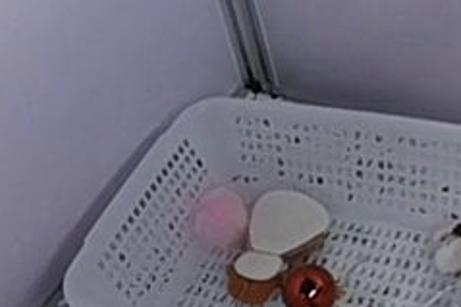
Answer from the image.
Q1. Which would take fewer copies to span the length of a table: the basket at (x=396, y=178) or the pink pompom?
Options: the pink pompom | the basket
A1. the basket

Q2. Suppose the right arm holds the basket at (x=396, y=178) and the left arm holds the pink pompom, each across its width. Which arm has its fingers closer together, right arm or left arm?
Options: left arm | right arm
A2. left arm

